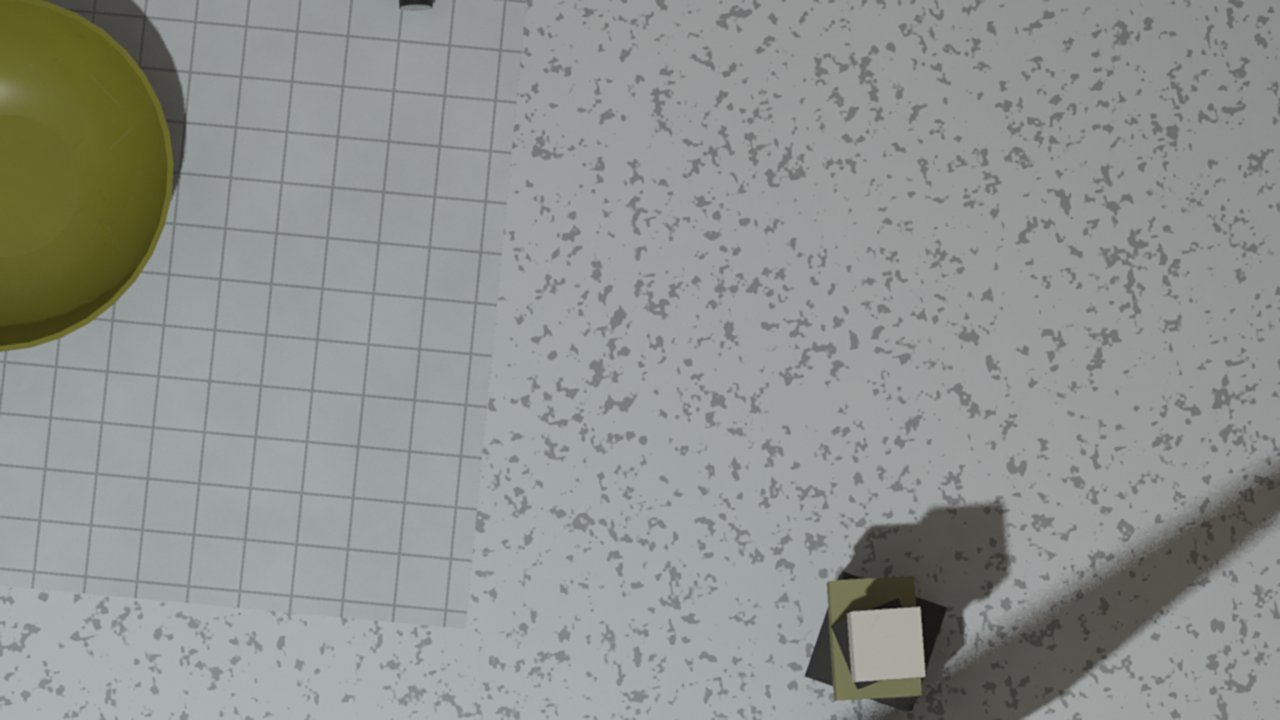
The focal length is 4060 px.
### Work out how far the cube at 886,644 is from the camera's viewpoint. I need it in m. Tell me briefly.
The camera is 1.99 m from the cube at 886,644.

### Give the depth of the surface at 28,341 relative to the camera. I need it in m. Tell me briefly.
2.10 m.

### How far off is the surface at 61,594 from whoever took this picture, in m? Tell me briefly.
Its depth is about 2.14 m.

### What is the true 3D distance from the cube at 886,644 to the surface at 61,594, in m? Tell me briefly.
I get 0.45 m.

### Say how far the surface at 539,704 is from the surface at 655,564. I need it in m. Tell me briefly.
That's roughly 0.10 m.

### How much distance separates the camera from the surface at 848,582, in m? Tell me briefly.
It's 2.06 m away.

